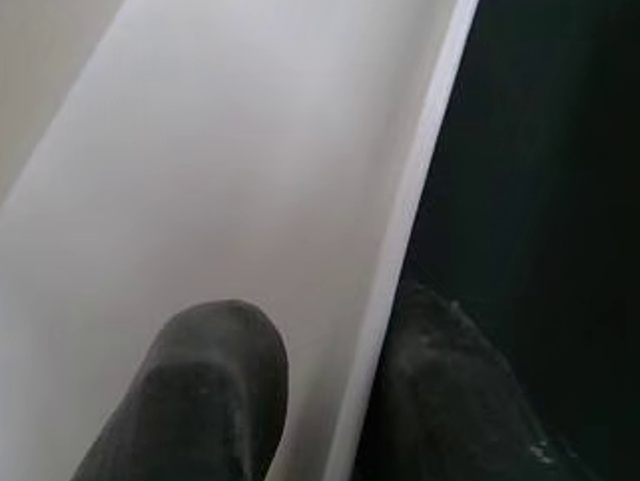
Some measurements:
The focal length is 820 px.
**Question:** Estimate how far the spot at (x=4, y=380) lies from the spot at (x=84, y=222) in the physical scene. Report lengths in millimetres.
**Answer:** 35

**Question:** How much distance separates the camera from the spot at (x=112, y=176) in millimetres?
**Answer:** 160

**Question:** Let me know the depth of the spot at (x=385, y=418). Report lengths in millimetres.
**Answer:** 75

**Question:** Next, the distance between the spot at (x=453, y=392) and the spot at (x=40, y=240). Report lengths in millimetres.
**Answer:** 103

